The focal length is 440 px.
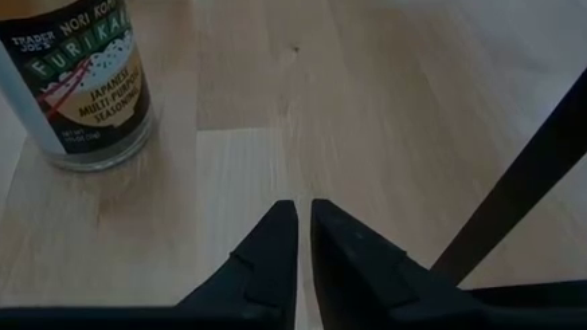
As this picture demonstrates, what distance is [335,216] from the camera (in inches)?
3.74

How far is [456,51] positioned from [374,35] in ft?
0.17

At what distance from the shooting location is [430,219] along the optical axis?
20.7 cm

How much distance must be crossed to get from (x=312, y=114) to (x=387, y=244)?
0.16 metres

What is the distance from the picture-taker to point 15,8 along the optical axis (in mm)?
134

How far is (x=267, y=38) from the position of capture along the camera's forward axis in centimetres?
27.0

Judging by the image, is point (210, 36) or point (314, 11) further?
point (314, 11)

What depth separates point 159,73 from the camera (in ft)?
0.81

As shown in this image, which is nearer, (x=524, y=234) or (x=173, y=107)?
(x=524, y=234)

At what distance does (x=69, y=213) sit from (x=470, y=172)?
193mm

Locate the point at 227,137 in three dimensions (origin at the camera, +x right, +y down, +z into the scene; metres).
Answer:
(-0.034, -0.014, 0.224)

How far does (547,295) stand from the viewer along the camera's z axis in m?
0.19

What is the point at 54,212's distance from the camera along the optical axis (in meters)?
0.19

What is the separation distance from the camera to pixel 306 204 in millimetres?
206

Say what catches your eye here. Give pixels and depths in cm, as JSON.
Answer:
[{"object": "tan-lidded jar", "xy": [57, 35], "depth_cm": 14.8}]

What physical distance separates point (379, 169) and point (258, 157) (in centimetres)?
6.0

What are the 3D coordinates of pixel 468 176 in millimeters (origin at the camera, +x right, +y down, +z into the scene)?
(86, 5, 223)

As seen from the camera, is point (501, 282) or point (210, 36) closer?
point (501, 282)
